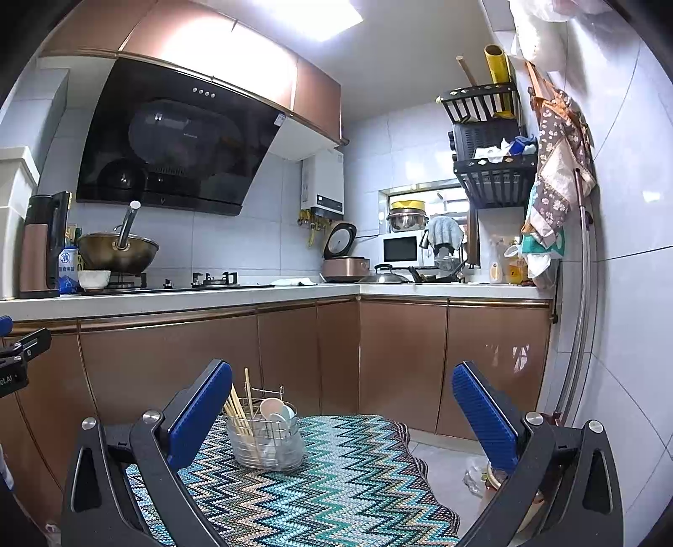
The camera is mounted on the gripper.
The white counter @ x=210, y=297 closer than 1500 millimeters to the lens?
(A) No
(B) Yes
B
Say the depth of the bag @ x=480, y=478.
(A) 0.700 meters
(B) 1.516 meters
A
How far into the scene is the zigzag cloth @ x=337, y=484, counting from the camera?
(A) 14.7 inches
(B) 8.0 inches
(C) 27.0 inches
A
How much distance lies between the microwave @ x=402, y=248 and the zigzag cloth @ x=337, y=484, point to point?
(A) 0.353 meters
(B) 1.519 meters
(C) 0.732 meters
B
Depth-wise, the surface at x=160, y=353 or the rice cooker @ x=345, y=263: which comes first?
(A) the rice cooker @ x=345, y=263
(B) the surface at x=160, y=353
B
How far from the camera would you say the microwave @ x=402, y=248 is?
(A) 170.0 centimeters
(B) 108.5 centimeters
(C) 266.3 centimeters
A
